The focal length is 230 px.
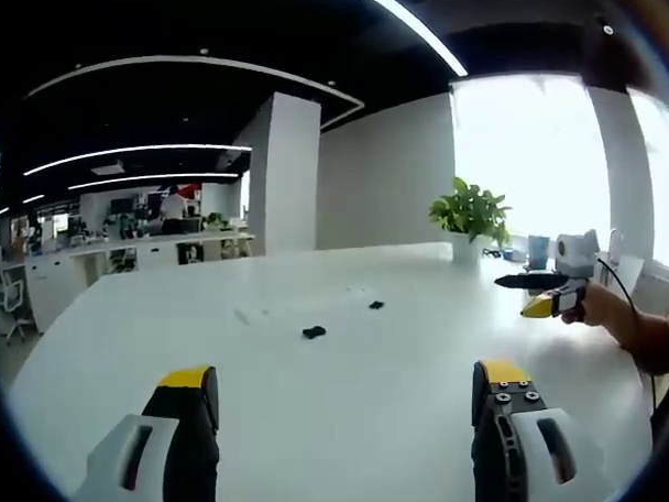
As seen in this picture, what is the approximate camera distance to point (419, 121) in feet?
7.670

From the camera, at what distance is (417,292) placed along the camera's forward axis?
50.7cm

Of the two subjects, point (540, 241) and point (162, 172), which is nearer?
point (540, 241)

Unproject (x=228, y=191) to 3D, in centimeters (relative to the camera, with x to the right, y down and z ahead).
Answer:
(-257.9, -147.2, 514.0)

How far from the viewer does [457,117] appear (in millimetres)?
2059

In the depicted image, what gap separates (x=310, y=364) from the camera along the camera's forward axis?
24.4 centimetres

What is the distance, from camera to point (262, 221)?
259.7 centimetres

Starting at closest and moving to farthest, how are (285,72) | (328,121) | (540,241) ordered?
1. (540,241)
2. (285,72)
3. (328,121)

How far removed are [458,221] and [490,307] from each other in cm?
48.8

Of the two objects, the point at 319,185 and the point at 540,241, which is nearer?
the point at 540,241

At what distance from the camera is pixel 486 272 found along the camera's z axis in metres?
0.711

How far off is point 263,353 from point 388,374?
0.152m

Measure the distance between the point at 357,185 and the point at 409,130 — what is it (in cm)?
109.5

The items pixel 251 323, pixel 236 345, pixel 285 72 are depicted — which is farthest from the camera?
pixel 285 72

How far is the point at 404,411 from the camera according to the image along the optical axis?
0.167m

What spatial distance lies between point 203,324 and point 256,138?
9.606ft

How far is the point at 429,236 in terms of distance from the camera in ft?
7.986

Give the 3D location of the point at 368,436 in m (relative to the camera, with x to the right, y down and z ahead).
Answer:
(0.026, 0.146, 0.140)

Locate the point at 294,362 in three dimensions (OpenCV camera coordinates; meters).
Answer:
(-0.047, 0.129, 0.247)

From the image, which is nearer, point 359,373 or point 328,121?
point 359,373

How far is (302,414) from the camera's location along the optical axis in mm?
166

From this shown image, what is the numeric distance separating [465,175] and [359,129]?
1.692m

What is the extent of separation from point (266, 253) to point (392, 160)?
74.60 inches
